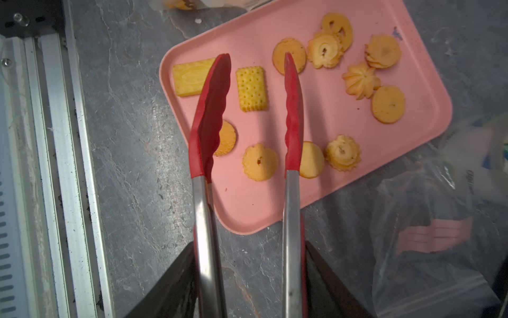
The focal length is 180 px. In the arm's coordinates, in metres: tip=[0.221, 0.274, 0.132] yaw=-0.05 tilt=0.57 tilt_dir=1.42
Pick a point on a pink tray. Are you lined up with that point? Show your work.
Pink tray: at (247, 209)
Spot straight below the gripper: (244, 210)
Error right in the picture ~ 0.004 m
Error up in the picture ~ 0.001 m
Picture right, in the arm's axes = (cos(yaw), sin(yaw)) = (cos(-0.05), sin(-0.05)) = (0.999, -0.050)
Picture up, in the arm's axes = (-sin(yaw), cos(yaw)) = (0.050, 0.999)
Move = error right * picture right + error up * picture up = 0.004 * (0.999, -0.050) + 0.001 * (0.050, 0.999) = (0.004, 0.001) m
New position = tip + move = (0.221, 0.274) + (0.004, 0.001) = (0.225, 0.275) m
Length of the move = sqrt(0.004**2 + 0.001**2) = 0.004 m
Lined up (within 0.02 m)? 0.004 < 0.02, so yes
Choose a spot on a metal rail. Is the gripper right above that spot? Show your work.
Metal rail: at (52, 165)
Spot straight below the gripper: (244, 210)
Error right in the picture ~ -0.230 m
Error up in the picture ~ 0.047 m
Picture right, in the arm's axes = (cos(yaw), sin(yaw)) = (cos(-0.05), sin(-0.05)) = (0.999, -0.050)
Picture up, in the arm's axes = (-sin(yaw), cos(yaw)) = (0.050, 0.999)
Move = error right * picture right + error up * picture up = -0.230 * (0.999, -0.050) + 0.047 * (0.050, 0.999) = (-0.227, 0.058) m
New position = tip + move = (0.221, 0.274) + (-0.227, 0.058) = (-0.006, 0.332) m
Length of the move = sqrt((-0.227)**2 + 0.058**2) = 0.234 m
Lined up (within 0.02 m)? 0.234 >= 0.02, so no
